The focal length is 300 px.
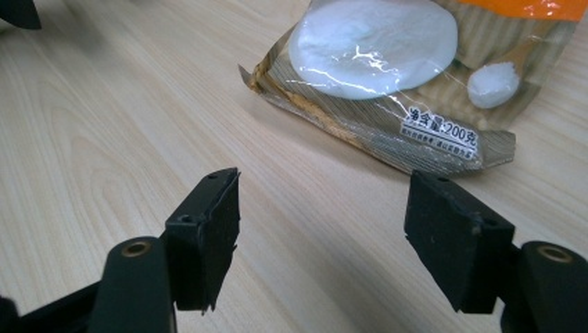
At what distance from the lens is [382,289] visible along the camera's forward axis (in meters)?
0.12

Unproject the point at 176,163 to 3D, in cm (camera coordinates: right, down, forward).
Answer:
(-6.9, -0.2, 17.7)

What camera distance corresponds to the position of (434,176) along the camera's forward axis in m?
0.09

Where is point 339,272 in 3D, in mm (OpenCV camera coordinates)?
(20, 46, 131)

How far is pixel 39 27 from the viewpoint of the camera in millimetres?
196

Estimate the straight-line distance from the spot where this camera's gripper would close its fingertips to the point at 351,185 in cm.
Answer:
4.3

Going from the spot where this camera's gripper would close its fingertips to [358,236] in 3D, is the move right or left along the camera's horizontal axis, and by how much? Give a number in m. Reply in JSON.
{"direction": "right", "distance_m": 0.021}

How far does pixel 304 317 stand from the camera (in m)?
0.12

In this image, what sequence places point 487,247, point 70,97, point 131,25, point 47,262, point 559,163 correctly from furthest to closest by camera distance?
point 131,25 → point 70,97 → point 47,262 → point 559,163 → point 487,247

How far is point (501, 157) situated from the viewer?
0.13 metres

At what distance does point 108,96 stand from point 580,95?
28.7cm

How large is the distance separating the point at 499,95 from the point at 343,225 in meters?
0.10

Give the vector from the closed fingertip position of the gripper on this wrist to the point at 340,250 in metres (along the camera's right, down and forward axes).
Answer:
(0.012, 0.031, 0.023)

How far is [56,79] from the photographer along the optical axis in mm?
241

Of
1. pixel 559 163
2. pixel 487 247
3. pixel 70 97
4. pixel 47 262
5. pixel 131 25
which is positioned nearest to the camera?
pixel 487 247

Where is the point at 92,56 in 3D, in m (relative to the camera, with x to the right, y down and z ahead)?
(-0.167, -0.091, 0.248)

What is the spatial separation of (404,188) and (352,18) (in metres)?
0.10

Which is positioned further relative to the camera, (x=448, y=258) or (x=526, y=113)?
(x=526, y=113)

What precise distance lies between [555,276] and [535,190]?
0.10 m

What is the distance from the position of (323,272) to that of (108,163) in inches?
5.83

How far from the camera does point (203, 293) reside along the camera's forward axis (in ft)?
0.23

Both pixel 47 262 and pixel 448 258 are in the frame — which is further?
pixel 47 262

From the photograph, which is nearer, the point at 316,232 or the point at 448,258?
the point at 448,258

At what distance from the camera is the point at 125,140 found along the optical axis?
0.19m

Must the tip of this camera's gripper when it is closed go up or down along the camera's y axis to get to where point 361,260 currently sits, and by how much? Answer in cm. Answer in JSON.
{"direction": "down", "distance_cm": 3.5}

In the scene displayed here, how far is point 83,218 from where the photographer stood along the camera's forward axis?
17.0 cm

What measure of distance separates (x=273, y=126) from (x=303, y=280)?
0.09 m
